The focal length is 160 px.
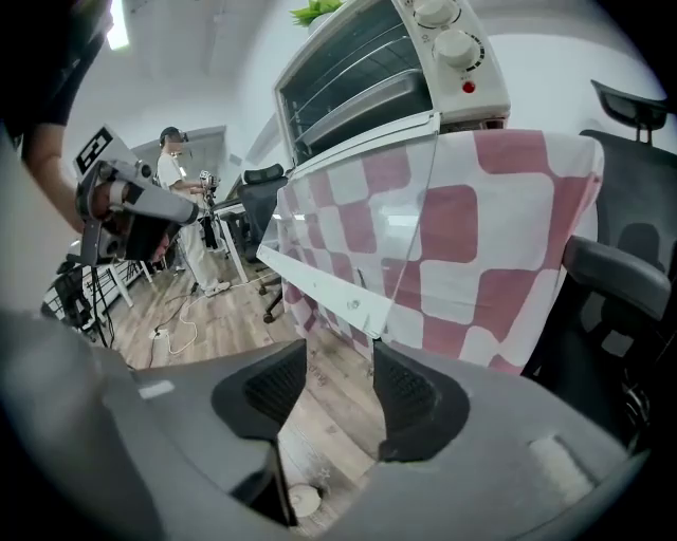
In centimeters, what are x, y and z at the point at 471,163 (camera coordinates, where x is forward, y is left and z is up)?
(10.5, -12.2, 9.5)

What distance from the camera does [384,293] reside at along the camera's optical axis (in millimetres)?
264

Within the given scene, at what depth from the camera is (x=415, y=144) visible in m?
0.134

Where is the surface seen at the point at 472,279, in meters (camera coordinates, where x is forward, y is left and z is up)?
(0.146, -0.149, -0.014)

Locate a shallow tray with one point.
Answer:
[365,100]

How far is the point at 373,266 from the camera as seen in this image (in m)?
0.258

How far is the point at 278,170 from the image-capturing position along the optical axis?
1248 millimetres

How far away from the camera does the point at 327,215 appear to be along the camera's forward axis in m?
0.296

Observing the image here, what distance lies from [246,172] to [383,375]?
159.2cm

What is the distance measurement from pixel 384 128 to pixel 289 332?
95.5 cm

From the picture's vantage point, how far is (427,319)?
0.214 metres

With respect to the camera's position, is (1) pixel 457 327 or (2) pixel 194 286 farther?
(2) pixel 194 286

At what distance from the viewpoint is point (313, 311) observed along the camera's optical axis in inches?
23.90

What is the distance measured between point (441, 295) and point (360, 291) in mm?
131

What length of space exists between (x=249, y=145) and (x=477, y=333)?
8.474 feet

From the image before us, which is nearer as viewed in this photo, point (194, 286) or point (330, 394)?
point (330, 394)

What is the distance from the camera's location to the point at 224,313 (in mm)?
1081
